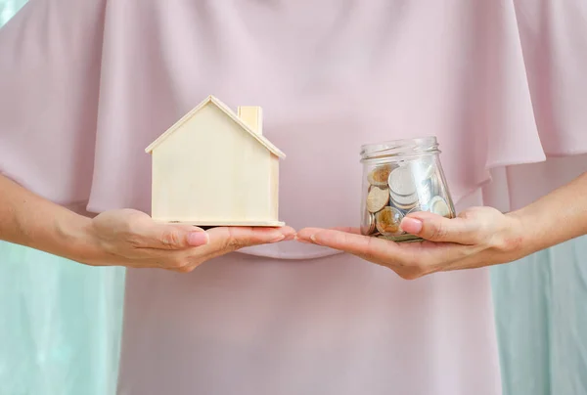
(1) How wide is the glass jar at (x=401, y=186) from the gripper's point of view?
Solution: About 8.7 cm, judging by the image.
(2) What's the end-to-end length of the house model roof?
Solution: Roughly 11.1 cm.
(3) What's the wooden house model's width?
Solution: Close to 10.6 cm.
